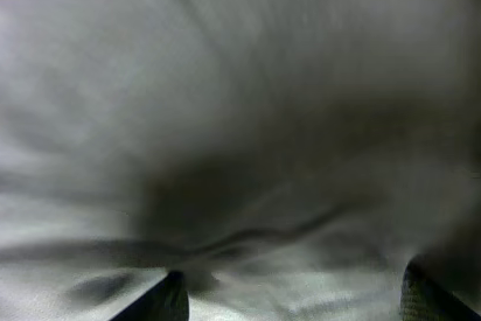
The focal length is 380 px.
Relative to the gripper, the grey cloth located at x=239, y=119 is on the left.
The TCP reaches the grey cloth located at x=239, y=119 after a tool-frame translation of 13 mm to the left, 41 mm up and 22 mm forward.
